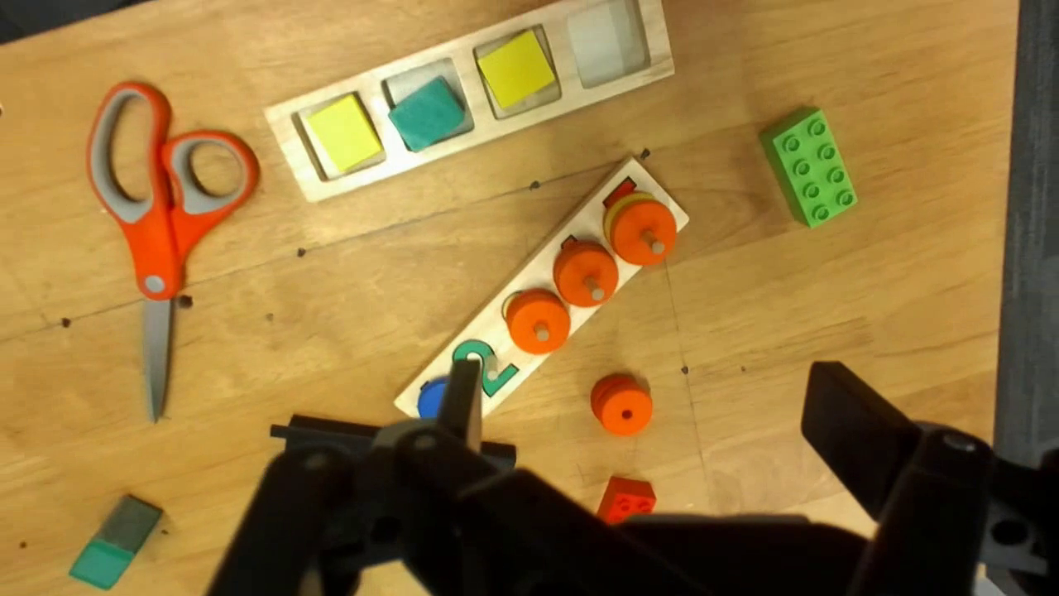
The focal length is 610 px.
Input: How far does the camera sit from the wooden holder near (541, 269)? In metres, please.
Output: approx. 0.367 m
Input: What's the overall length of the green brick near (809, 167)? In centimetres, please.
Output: approx. 6.7 cm
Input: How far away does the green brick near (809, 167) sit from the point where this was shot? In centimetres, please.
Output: approx. 35.1 cm
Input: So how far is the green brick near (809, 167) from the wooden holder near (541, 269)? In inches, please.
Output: approx. 6.5 in
